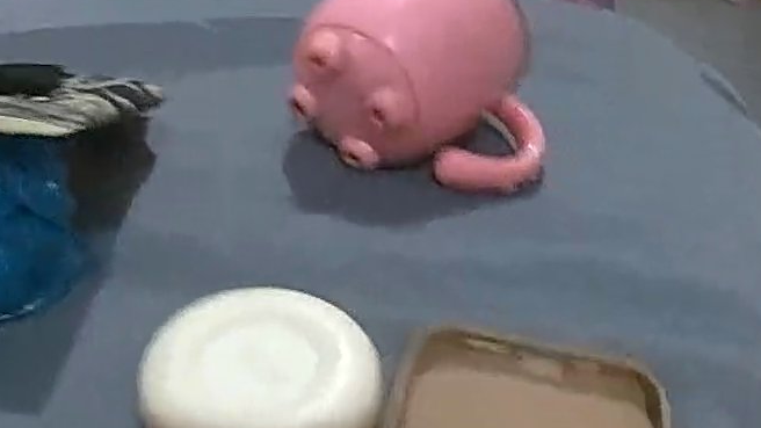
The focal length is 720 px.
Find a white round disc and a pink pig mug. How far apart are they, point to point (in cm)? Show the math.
White round disc: pixel (261, 383), depth: about 16.5 cm
Pink pig mug: pixel (415, 48), depth: about 23.7 cm
Difference in the image plane: about 10.9 cm
Depth difference = 23.7 - 16.5 = 7.2 cm
Distance = sqrt(difference in the image plane^2 + depth difference^2) = sqrt(10.9^2 + 7.2^2) = 13.1 cm
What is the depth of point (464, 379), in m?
0.190
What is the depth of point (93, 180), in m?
0.248
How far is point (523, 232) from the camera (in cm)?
24.2
